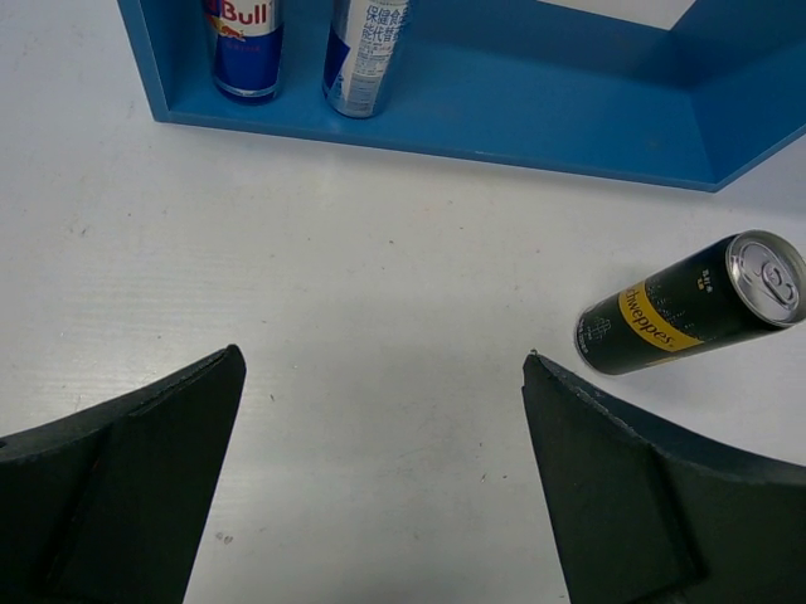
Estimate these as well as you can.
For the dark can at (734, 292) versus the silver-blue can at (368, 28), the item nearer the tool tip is the dark can.
